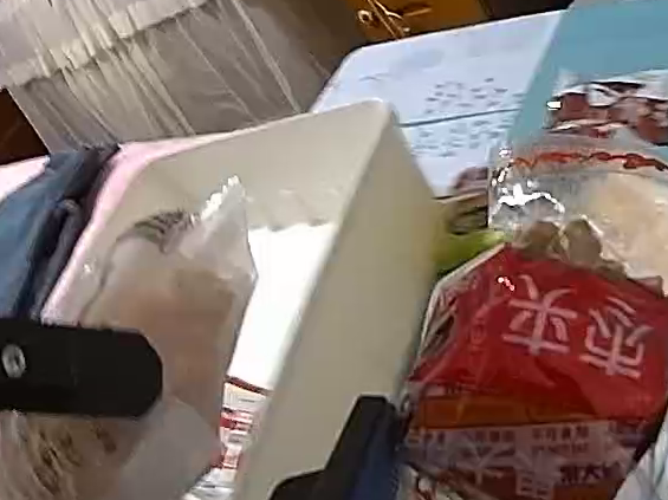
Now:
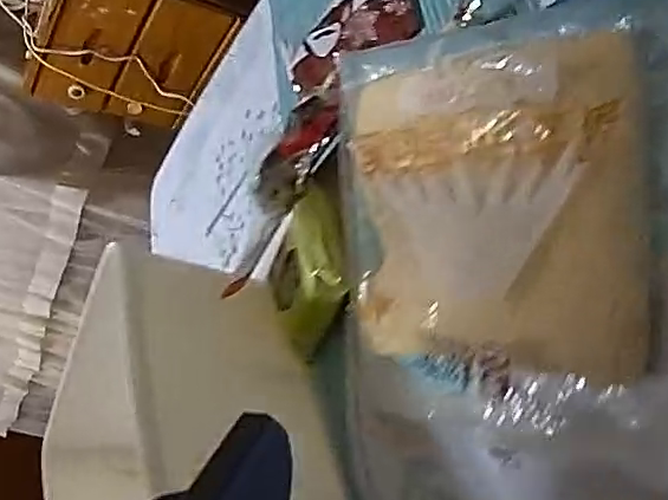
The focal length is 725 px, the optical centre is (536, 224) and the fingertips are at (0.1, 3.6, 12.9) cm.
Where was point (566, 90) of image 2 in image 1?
out of view
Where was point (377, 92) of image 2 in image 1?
[643, 178]
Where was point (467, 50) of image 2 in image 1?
out of view
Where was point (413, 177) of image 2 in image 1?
[626, 238]
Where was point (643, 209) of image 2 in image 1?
out of view
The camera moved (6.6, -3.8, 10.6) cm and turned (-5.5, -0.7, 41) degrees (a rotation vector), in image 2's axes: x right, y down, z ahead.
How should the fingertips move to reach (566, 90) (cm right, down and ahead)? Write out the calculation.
Match in image 1: out of view, so can't triangulate
Depth by eye ~ 18.4 cm
Right of the camera = (x - centre x) * depth / focal length = (566 - 536) * 18.4 / 725 = 0.8 cm
Down from the camera = (y - centre y) * depth / focal length = (90 - 224) * 18.4 / 725 = -3.4 cm
Offset = (right, down, depth) - fingertips = (0.8, -3.4, 18.4) - (0.1, 3.6, 12.9) = (0.7, -7.0, 5.5) cm
Between the fingers? no
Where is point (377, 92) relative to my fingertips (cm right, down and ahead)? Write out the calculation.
Match in image 1: (643, 178)
Lens distortion: small
Without the rotation = (643, 178) rotated by (5.5, 0.7, -41) degrees = (571, 50)
Disparity in x = 571 - 377 = 194 px
Pixels from centre = 571 - 536 = 35 px
Depth = (focal length * move right - pixels from centre * move ahead) / disparity = (725 * 6.6 - 35 * 10.6) / 194 = (4785 - 371) / 194 = 4414 / 194 = 22.8 cm
Right of the camera = (x - centre x) * depth / focal length = (377 - 536) * 22.8 / 725 = -5.0 cm
Down from the camera = (y - centre y) * depth / focal length = (92 - 224) * 22.8 / 725 = -4.2 cm
Offset = (right, down, depth) - fingertips = (-5.0, -4.2, 22.8) - (0.1, 3.6, 12.9) = (-5.1, -7.8, 9.9) cm
Between the fingers? no
